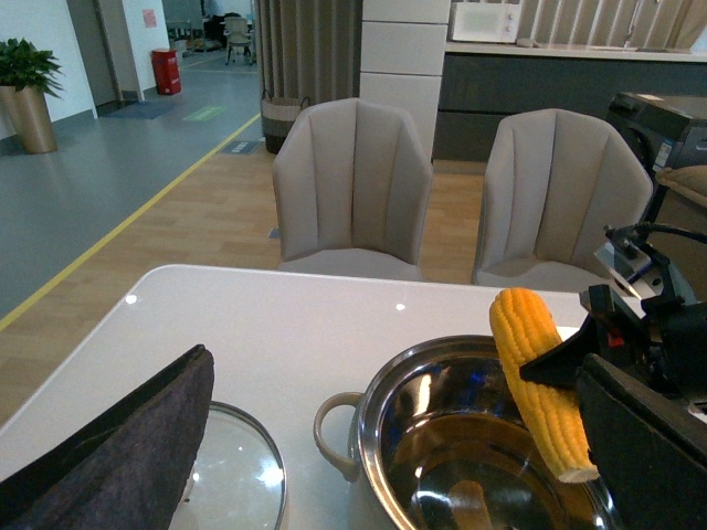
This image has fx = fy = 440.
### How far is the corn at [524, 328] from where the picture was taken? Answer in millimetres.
approx. 327 millimeters

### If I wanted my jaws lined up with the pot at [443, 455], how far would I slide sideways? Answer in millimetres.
80 millimeters right

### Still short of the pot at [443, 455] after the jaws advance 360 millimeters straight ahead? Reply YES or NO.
NO

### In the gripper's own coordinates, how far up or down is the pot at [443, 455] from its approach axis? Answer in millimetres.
301 millimeters down

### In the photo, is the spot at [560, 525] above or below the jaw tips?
below

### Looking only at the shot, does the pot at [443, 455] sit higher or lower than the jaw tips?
lower

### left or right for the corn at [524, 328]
right

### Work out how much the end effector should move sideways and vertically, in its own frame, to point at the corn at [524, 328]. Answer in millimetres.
119 millimeters right, then 131 millimeters down

